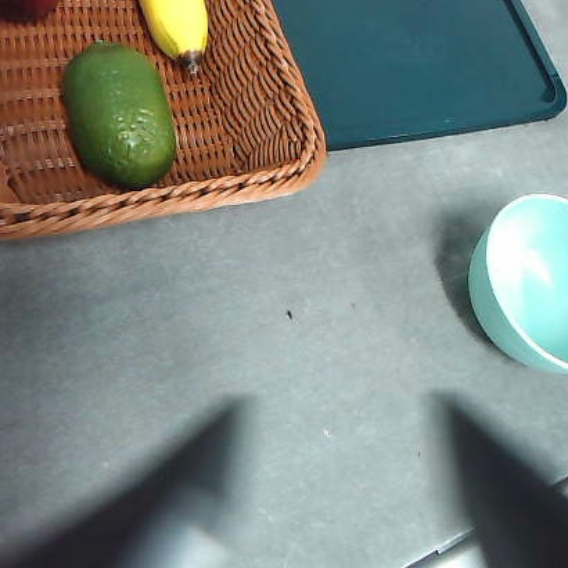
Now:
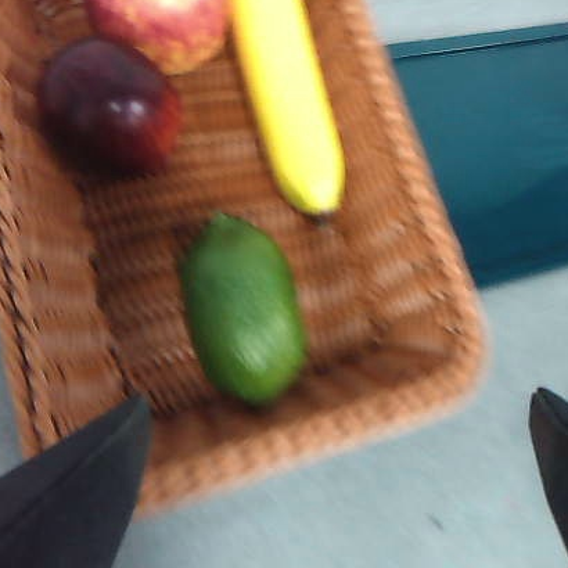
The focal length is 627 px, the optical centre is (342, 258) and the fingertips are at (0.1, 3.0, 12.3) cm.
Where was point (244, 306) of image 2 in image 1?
[120, 90]
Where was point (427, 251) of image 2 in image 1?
[277, 80]
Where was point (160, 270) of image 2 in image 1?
[45, 98]
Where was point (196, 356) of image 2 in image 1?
[75, 163]
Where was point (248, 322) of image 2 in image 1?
[123, 107]
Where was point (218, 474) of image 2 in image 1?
[95, 209]
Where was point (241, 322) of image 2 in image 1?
[118, 106]
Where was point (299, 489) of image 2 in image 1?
[169, 281]
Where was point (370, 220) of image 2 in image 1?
[233, 67]
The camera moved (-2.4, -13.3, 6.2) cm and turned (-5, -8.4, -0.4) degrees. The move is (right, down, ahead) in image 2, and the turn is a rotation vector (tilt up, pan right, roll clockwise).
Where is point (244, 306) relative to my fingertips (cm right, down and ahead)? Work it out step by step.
Same point in image 1: (120, 90)
Lens distortion: small
With the camera's turn undone = (120, 90) rotated by (5, 8.4, 0.4) degrees = (216, 37)
Shift in y = 37 − 306 = -269 px
Pixels from centre = 37 − 258 = -221 px
Depth = (focal length × move down − pixels from centre × move ahead) / shift = (627 × (-13.3) − (-221) × 6.2) / (-269) = (-8339.1 − (-1370.2)) / (-269) = -6968.9 / (-269) = 25.9 cm
Right of the camera = (x − centre x) × depth / focal length = (244 − 342) × 25.9 / 627 = -4.0 cm
Down from the camera = (y − centre y) × depth / focal length = (306 − 258) × 25.9 / 627 = 2.0 cm
From the fingertips = (right, down, depth) − fingertips = (-4.0, 2.0, 25.9) − (0.1, 3.0, 12.3) = (-4.1, -1.0, 13.6) cm
If I closed now, would that point be between the fingertips? no
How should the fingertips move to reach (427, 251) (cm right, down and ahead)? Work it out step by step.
Same point in image 1: (277, 80)
Lens distortion: small
With the camera's turn undone = (277, 80) rotated by (5, 8.4, 0.4) degrees = (370, 20)
Shift in y = 20 − 251 = -231 px
Pixels from centre = 20 − 258 = -238 px
Depth = (focal length × move down − pixels from centre × move ahead) / shift = (627 × (-13.3) − (-238) × 6.2) / (-231) = (-8339.1 − (-1475.6)) / (-231) = -6863.5 / (-231) = 29.7 cm
Right of the camera = (x − centre x) × depth / focal length = (427 − 342) × 29.7 / 627 = 4.0 cm
Down from the camera = (y − centre y) × depth / focal length = (251 − 258) × 29.7 / 627 = -0.3 cm
From the fingertips = (right, down, depth) − fingertips = (4.0, -0.3, 29.7) − (0.1, 3.0, 12.3) = (3.9, -3.3, 17.4) cm
If I closed now, would that point be between the fingertips? no
